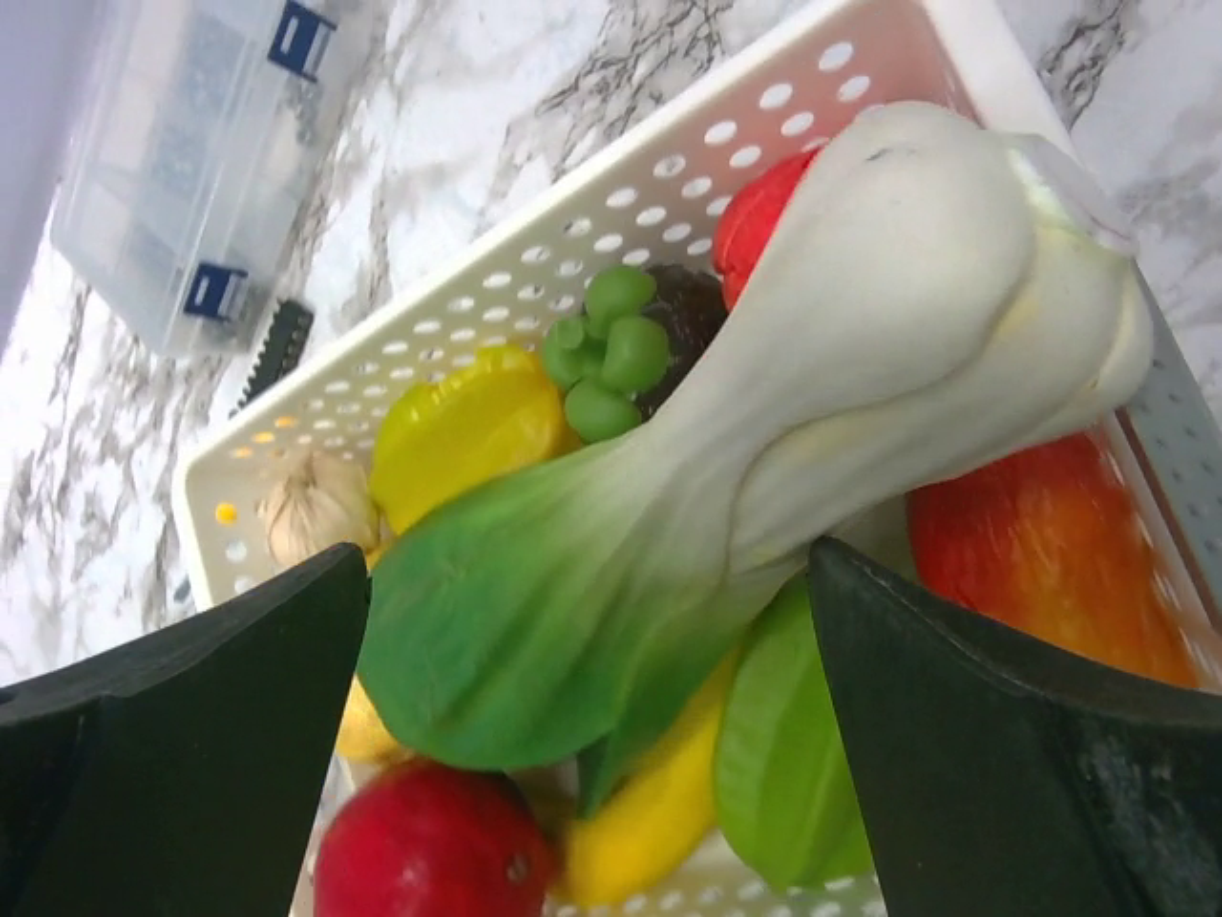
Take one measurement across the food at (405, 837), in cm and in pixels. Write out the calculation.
Physical size ≈ 6.9 cm
Edge pixels: (323, 837), (543, 837)
Size in the image = 543 - 323 = 220 px
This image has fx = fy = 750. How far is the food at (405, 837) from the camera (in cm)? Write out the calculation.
Depth = focal length × physical size / size in the image = 750 × 6.9 / 220 = 23.5 cm
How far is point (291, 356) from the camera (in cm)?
36.5
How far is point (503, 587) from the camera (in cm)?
17.7
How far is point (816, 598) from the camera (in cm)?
14.2
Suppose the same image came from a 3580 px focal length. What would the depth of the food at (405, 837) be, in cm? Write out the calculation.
Depth = focal length × physical size / size in the image = 3580 × 6.9 / 220 = 112.3 cm
